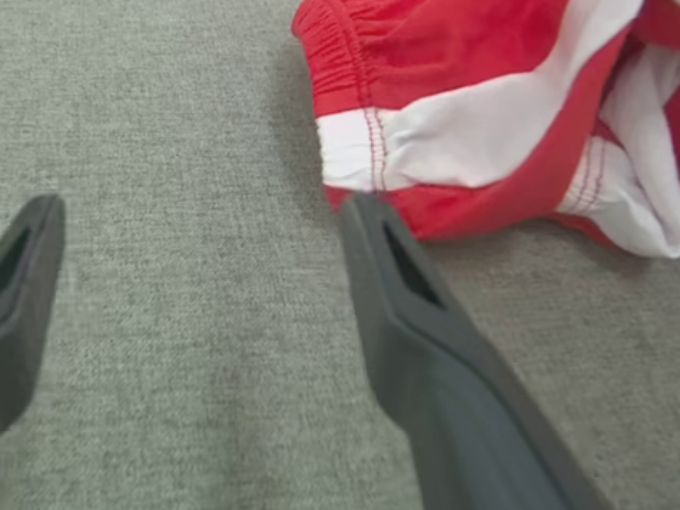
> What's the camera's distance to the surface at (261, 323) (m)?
The camera is 0.170 m from the surface at (261, 323).
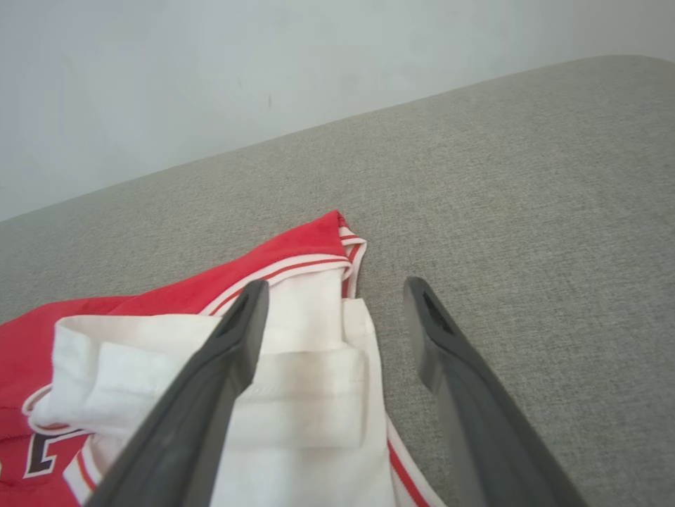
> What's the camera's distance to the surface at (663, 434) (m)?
The camera is 0.111 m from the surface at (663, 434).
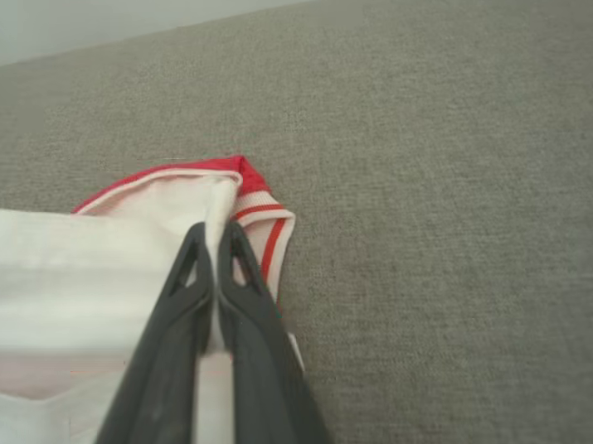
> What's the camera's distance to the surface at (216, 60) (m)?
The camera is 0.257 m from the surface at (216, 60).
